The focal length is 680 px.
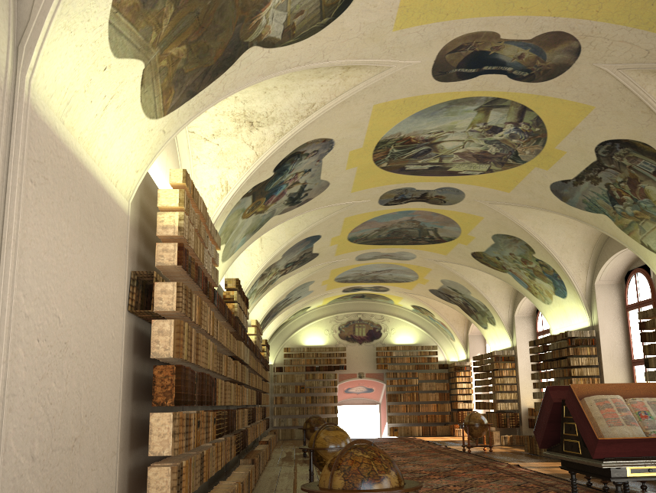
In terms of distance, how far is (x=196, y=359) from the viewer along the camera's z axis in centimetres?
953

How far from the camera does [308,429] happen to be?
2367 centimetres

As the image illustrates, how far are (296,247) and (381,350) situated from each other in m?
17.2

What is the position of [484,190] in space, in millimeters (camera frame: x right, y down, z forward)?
(4211, -1512, 18192)

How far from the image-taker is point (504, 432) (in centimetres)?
2949

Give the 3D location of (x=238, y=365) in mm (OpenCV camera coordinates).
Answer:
(-2145, 2844, 16207)

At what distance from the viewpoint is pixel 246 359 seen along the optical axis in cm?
1881

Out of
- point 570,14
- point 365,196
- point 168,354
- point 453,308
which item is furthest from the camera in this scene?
point 453,308

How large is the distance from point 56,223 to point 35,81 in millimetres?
1146

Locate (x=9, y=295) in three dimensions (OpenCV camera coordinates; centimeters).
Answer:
(-218, 33, 468)

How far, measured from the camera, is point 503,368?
97.1 ft

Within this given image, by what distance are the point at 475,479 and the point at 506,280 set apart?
10676 millimetres

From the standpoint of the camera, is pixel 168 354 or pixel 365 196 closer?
pixel 168 354

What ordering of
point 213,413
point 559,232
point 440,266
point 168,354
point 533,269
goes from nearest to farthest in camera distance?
point 168,354 < point 213,413 < point 559,232 < point 533,269 < point 440,266

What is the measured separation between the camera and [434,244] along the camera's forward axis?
80.2 feet

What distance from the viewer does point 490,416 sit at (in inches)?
1129

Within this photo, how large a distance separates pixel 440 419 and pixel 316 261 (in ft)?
51.2

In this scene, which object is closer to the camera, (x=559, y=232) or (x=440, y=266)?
(x=559, y=232)

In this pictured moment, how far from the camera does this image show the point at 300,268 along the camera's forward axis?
80.9 feet

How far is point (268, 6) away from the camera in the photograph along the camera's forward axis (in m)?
7.98

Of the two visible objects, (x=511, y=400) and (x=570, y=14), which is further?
(x=511, y=400)

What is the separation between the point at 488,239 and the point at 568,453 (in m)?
15.1

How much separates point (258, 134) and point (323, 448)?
19.9 feet
